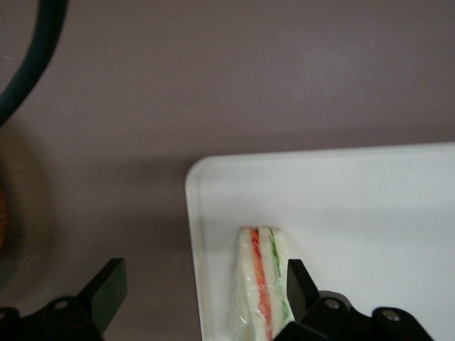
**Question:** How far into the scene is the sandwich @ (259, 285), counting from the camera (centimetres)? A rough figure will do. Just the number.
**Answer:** 27

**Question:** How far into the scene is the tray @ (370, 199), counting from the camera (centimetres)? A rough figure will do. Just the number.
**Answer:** 29

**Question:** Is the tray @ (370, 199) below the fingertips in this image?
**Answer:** no

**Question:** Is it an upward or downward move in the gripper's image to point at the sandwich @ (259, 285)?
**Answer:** down

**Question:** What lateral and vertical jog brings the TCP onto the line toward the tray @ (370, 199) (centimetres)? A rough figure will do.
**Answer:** right: 16, then up: 0

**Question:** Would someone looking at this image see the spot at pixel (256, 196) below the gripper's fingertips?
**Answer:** no

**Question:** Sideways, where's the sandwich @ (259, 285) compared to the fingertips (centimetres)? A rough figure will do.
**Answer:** right: 4

